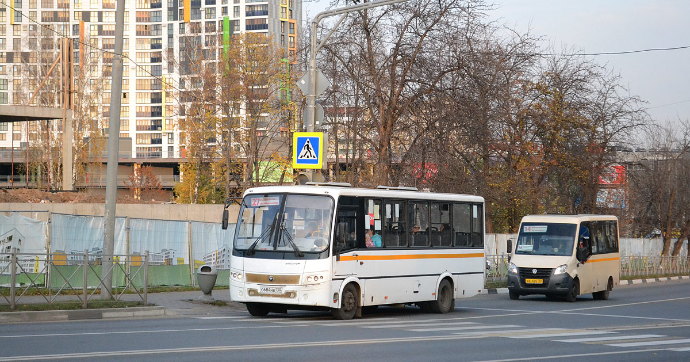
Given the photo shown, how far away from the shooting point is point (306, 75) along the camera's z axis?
2091cm

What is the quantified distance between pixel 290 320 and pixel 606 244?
14928mm

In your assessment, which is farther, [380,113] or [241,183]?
[241,183]

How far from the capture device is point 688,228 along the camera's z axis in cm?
5409

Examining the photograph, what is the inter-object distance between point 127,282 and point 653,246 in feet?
155

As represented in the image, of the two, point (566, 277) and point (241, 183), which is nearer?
point (566, 277)

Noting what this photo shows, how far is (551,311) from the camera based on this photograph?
19.8 m

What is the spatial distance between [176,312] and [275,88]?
38.5 m

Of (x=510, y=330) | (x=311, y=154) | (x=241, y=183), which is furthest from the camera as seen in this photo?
(x=241, y=183)

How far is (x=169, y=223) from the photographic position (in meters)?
23.5

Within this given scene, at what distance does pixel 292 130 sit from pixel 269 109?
391 centimetres

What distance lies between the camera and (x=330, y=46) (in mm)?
28203

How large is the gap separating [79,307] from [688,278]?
39426 millimetres

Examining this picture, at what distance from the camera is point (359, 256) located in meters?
15.9

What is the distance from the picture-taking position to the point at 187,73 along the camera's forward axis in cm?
6844

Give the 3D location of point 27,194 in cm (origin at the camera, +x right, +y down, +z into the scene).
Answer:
(-1622, 71, 3984)

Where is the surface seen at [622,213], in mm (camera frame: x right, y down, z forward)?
(18139, 2105, 50938)

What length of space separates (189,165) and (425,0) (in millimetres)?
43955

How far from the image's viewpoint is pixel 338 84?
29328 mm

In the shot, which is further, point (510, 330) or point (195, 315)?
point (195, 315)

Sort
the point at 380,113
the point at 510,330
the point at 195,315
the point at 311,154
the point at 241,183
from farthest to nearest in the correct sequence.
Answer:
the point at 241,183
the point at 380,113
the point at 311,154
the point at 195,315
the point at 510,330

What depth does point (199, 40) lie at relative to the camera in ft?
236

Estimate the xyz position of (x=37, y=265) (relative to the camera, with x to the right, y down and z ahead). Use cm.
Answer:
(-692, 190, 1752)
